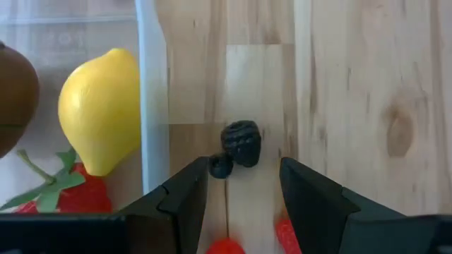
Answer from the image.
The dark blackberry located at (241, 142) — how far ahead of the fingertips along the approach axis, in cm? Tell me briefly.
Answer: I'd say 1.5 cm.
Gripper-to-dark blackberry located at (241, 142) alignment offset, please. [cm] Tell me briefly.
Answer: Correction is 0.3 cm to the left and 0.8 cm up.
